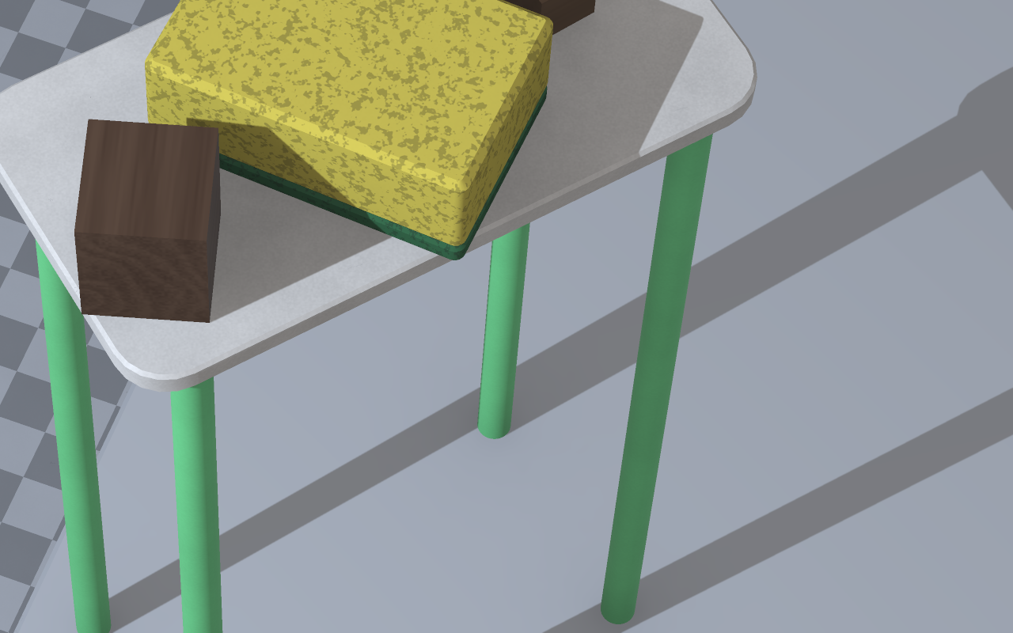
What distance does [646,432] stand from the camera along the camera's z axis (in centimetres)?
119.3

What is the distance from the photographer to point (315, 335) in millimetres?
1353

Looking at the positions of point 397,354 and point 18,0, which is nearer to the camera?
point 397,354

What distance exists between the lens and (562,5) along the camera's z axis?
1042 mm

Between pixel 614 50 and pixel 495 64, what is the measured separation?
56mm

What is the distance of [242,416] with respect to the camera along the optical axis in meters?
1.34

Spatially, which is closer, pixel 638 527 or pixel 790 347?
pixel 638 527

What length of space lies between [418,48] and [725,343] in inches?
14.68

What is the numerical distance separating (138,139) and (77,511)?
25.6 centimetres

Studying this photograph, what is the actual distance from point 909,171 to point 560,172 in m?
0.39

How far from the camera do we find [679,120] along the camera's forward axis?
1040mm

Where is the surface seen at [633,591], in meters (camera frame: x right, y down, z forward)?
(0.040, 0.087, 1.286)

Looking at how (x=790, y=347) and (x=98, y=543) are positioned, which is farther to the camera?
(x=790, y=347)

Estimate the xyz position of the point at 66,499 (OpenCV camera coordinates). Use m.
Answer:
(-0.132, 0.055, 1.213)

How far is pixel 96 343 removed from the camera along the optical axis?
2196 mm

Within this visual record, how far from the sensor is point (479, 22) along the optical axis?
101.0 centimetres

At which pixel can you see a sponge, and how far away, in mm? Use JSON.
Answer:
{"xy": [361, 102], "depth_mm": 997}

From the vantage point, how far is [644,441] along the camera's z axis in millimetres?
1198
